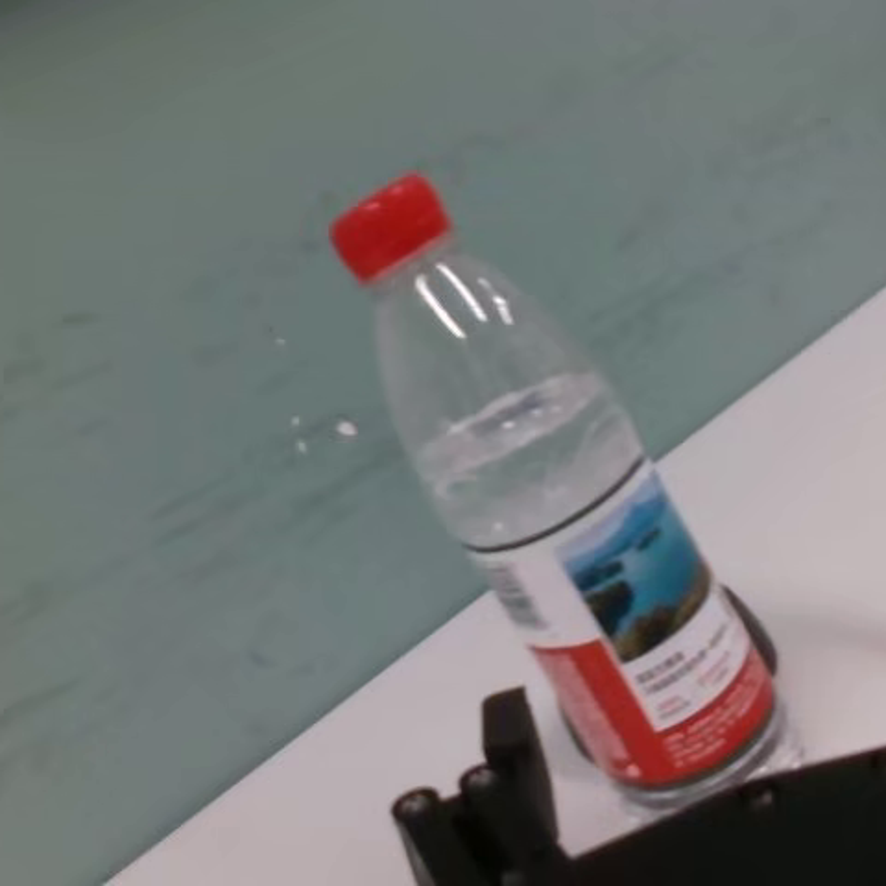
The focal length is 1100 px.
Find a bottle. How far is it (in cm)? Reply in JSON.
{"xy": [578, 556], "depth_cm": 30.8}
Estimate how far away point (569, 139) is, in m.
0.651
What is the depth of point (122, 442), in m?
0.547
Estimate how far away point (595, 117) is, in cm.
65.8
